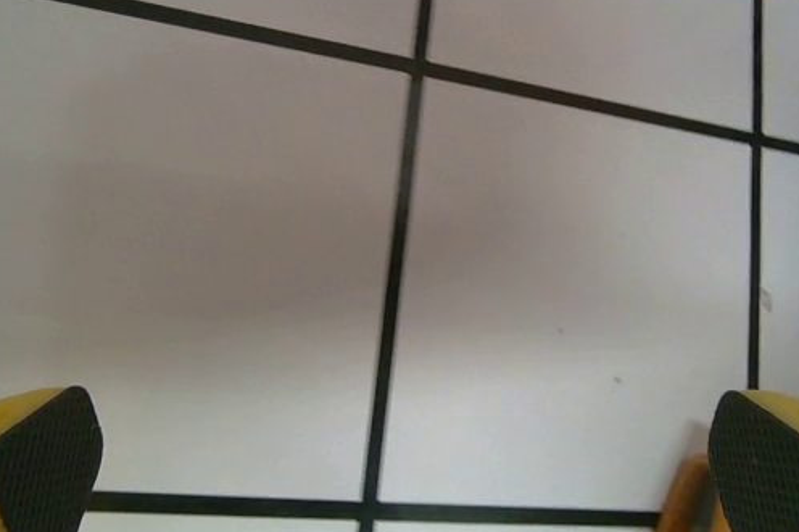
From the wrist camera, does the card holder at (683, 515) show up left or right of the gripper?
That's right.
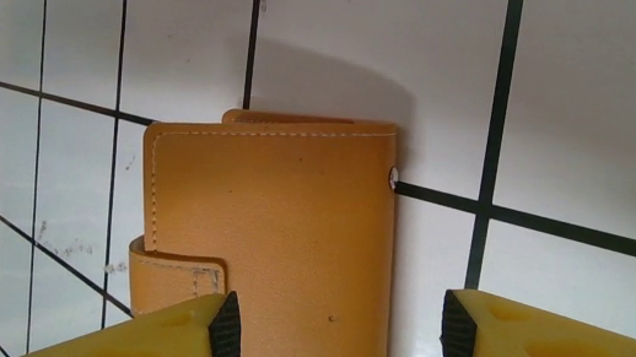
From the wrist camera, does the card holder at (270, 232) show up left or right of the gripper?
That's left.
